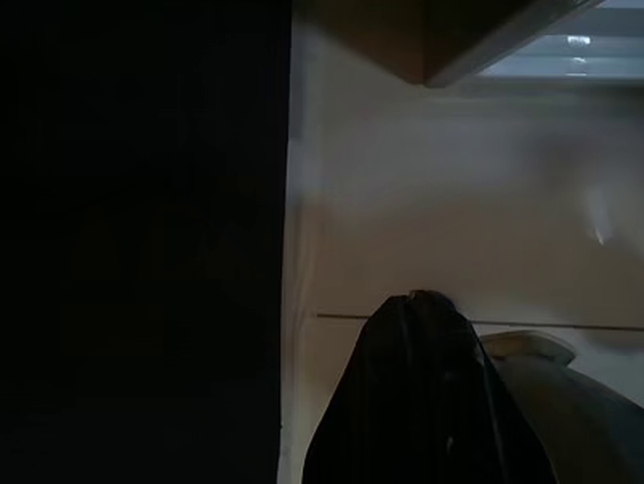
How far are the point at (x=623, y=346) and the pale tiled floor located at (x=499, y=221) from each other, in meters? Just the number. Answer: 0.185
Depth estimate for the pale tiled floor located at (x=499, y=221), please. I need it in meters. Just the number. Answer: 0.641
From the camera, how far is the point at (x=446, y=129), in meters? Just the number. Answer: 0.633
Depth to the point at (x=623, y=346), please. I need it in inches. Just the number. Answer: 25.4
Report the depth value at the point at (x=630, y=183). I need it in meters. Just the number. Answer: 0.625
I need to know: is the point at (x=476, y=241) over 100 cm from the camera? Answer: No.
